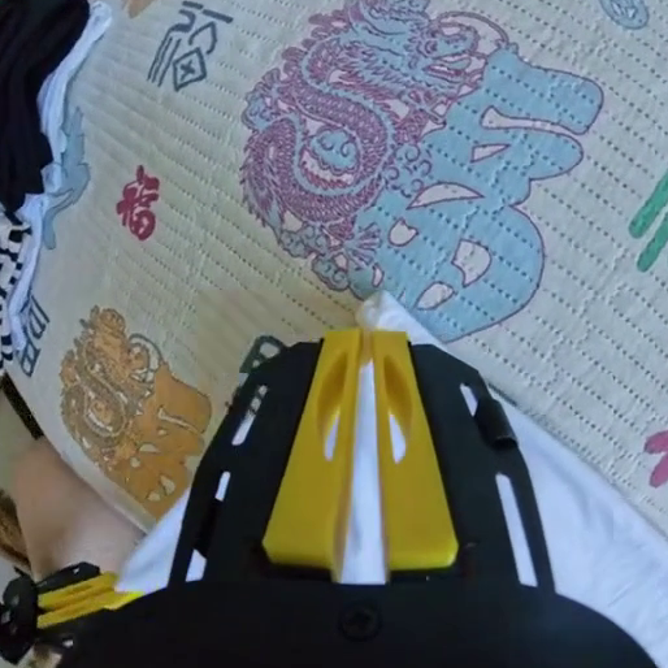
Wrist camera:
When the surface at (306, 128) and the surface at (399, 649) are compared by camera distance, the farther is the surface at (306, 128).
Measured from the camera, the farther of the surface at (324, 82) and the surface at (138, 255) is the surface at (138, 255).
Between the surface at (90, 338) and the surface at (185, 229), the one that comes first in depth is the surface at (185, 229).
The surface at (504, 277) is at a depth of 167 millimeters.
